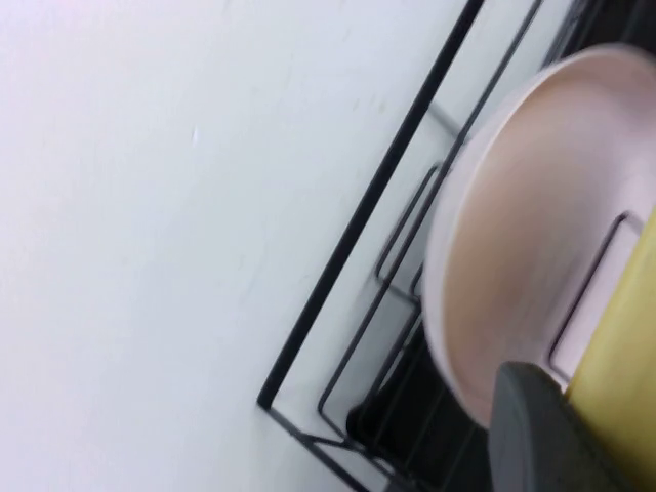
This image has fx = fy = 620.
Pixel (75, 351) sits 28 cm from the camera.
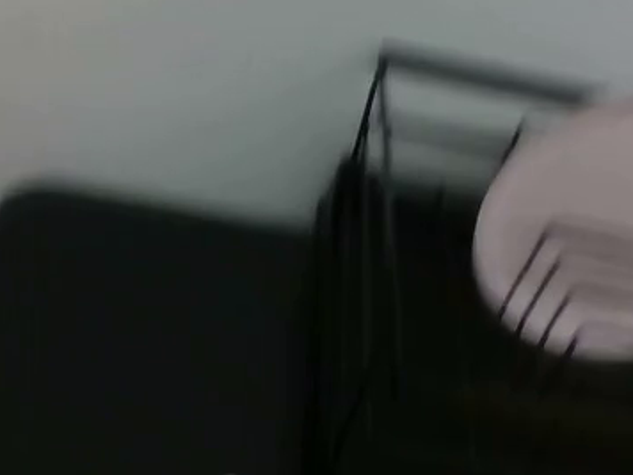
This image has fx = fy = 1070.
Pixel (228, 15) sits 65 cm from the camera.
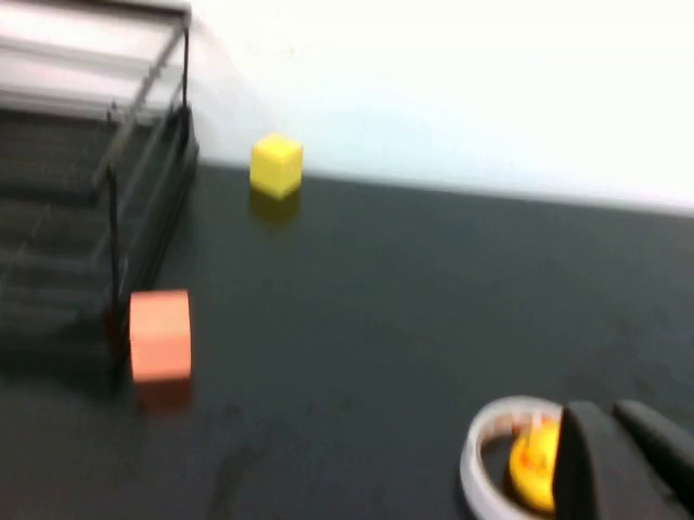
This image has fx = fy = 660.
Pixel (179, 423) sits 40 cm from the camera.
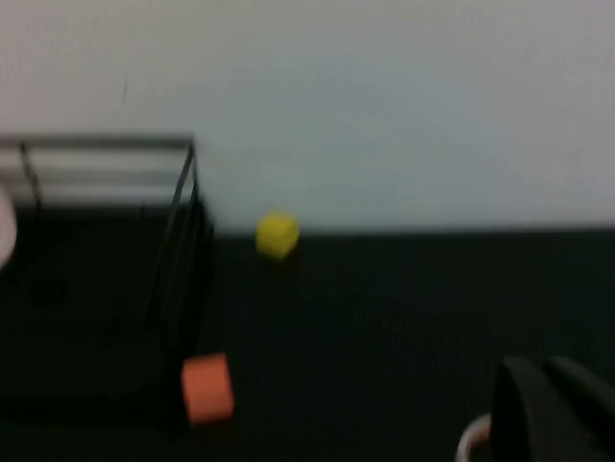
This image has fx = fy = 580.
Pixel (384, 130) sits 62 cm from the camera.
